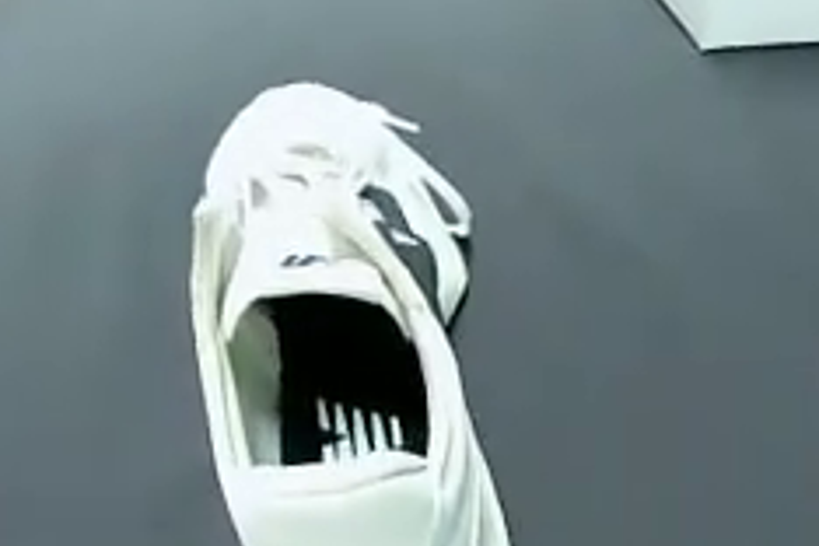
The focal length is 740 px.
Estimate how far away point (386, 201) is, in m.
0.289
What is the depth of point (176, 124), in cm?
43.6
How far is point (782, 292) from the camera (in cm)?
32.6
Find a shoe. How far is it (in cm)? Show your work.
Pixel: (330, 229)
Edge pixels: (207, 406), (457, 374)
Apparent size = √((457 - 207)² + (406 - 374)²) = 252 px
Actual size ≈ 7.8 cm
Distance from the camera = focal length × actual size / apparent size = 740 × 7.8 / 252 = 22.9 cm
